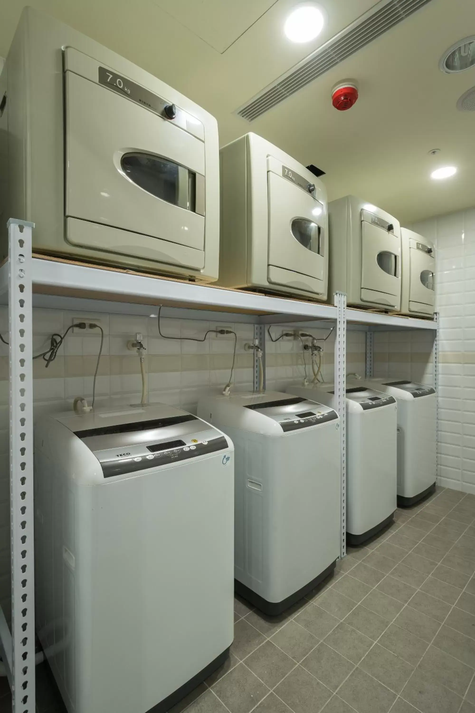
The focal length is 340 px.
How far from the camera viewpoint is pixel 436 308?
9.54ft

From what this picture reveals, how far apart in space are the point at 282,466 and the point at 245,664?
688mm

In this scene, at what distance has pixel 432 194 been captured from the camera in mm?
2436

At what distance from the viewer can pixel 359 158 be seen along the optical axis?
193 centimetres

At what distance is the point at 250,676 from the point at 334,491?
77 centimetres

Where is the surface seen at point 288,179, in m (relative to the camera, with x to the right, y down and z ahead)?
(0.22, -0.75, 1.46)

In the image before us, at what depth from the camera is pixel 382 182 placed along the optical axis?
87.4 inches

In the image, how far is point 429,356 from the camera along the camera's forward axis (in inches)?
116

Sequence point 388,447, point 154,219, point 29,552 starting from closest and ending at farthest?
1. point 29,552
2. point 154,219
3. point 388,447

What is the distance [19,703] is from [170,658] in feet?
1.27

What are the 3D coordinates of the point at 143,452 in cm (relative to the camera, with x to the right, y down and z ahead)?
(-27, 27, 98)

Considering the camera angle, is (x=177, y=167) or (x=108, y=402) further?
(x=108, y=402)

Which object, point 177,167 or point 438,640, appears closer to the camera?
point 177,167

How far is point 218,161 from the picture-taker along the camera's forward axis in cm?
120

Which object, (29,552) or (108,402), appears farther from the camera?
(108,402)

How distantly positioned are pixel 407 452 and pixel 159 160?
230 cm

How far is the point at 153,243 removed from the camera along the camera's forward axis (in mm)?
1026

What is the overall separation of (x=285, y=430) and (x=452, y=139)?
5.62ft

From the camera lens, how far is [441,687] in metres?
1.15

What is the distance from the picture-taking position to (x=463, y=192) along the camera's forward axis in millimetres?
2410

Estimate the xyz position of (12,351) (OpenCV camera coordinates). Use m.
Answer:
(-0.50, -0.01, 0.77)

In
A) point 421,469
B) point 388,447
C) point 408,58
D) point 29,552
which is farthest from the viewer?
point 421,469

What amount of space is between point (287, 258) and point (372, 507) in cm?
151
